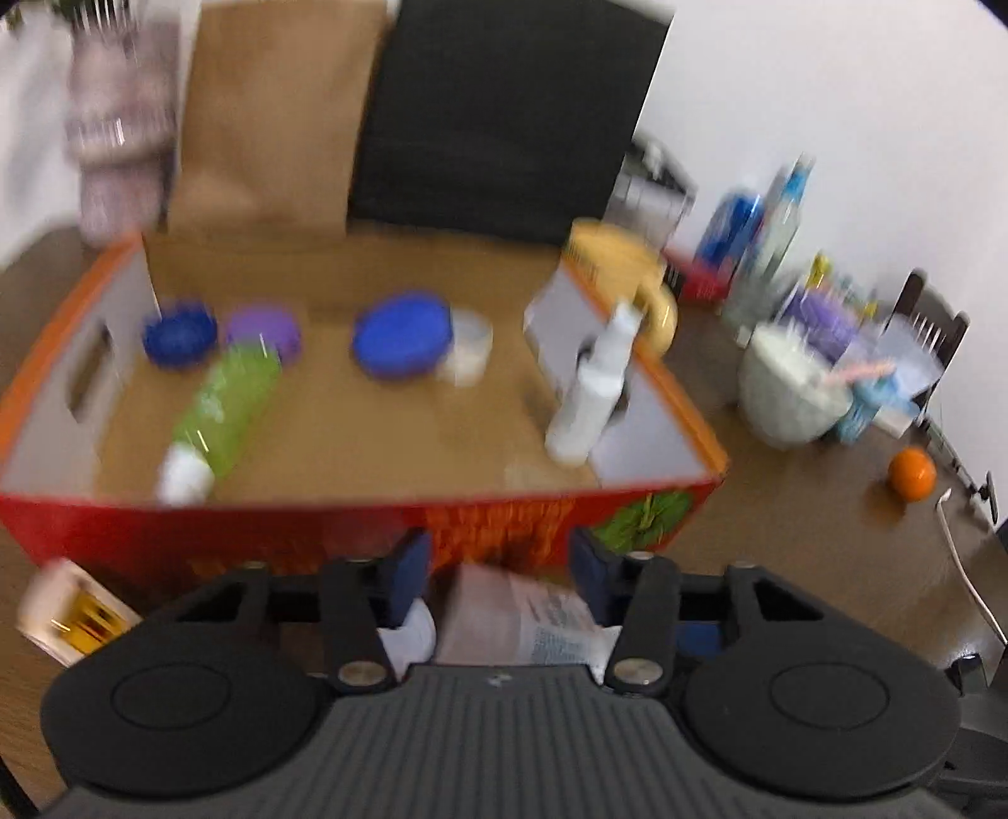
**Exchanging the orange at pixel column 904, row 476 with the translucent white bottle at pixel column 583, row 416, does the orange at pixel column 904, row 476 travel toward the image's right or left side?**
Left.

**Assuming the white cap at pixel column 187, row 476 and the translucent white bottle at pixel column 583, row 416 were identical in real size, which would cover more pixels, the translucent white bottle at pixel column 583, row 416 or the white cap at pixel column 187, row 476?**
The white cap.

**Counting sideways only, which of the orange at pixel column 904, row 476 or the white cap at pixel column 187, row 476 sits farther from the right side of the frame?**
The white cap.

**With x increasing to the right across the image, is the x-coordinate of the white cap at pixel column 187, row 476 greater than that of the blue lid at pixel column 400, row 339?**
No.

**Passing an item from the spot of the blue lid at pixel column 400, row 339 to the spot of the translucent white bottle at pixel column 583, row 416, which image direction does it move: right or left?**
Right.

**If the picture were flipped upside down, would the blue lid at pixel column 400, row 339 be below the orange at pixel column 904, row 476?**
Yes.

